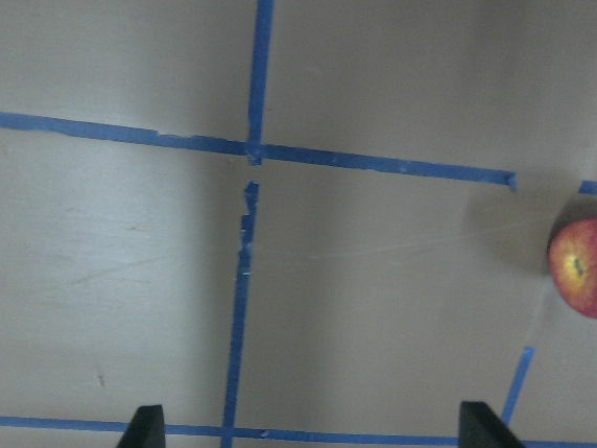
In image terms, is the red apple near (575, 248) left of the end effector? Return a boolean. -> false
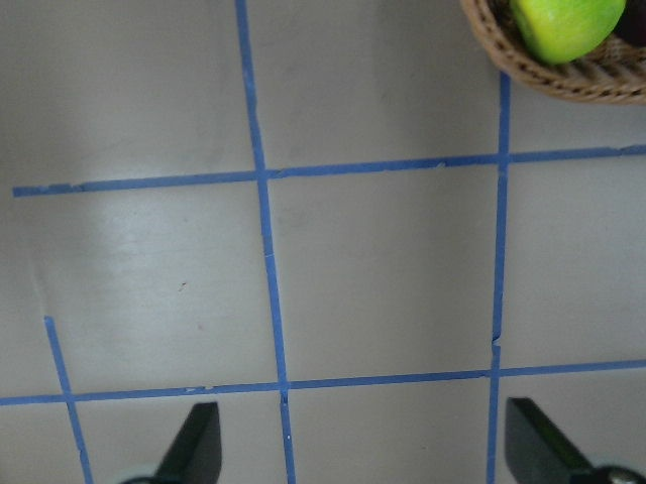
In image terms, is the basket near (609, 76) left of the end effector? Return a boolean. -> false
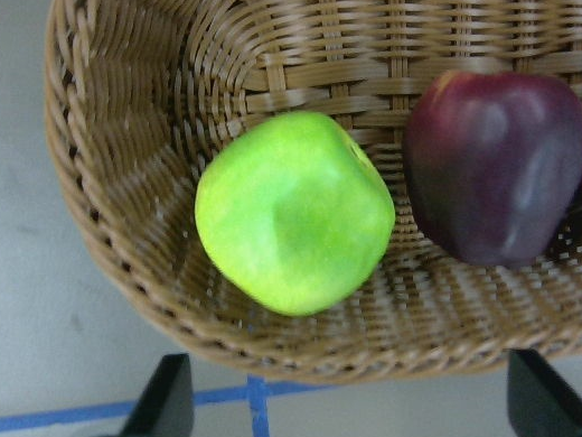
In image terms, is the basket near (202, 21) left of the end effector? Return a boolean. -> true
